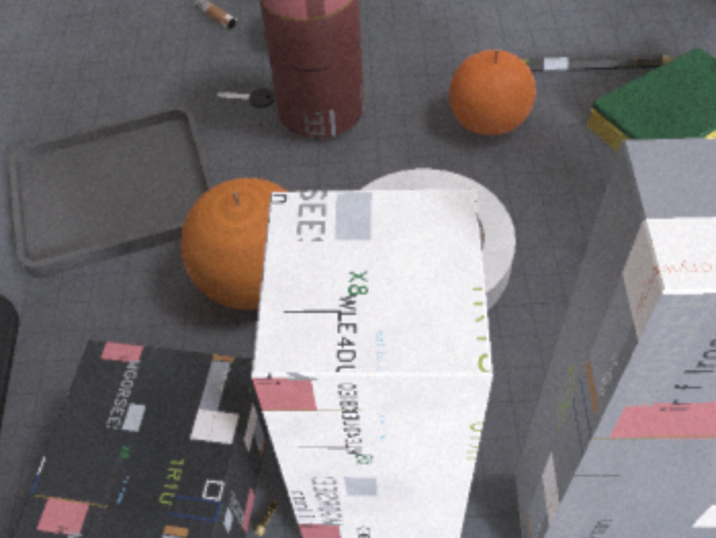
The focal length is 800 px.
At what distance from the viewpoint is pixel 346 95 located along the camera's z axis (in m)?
0.566

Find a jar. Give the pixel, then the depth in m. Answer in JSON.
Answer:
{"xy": [311, 23], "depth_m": 0.506}

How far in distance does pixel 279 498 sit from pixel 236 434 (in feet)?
0.225

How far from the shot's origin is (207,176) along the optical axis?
1.847 feet

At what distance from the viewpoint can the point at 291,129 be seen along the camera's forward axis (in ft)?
1.944

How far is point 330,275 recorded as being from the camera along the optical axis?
265 millimetres

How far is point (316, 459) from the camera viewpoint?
29.9 centimetres

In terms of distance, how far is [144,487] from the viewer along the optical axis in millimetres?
376

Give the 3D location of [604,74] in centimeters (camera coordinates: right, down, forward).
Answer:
(18.9, -15.0, 62.4)

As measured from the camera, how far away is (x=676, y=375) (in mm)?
236

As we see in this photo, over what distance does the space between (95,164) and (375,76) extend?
227 millimetres

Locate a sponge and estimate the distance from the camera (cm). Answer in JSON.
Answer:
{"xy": [678, 103], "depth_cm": 56.7}

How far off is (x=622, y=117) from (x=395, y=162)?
160 millimetres

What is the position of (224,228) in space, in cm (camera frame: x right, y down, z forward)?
(-7.7, -2.4, 45.7)

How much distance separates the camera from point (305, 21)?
19.86 inches
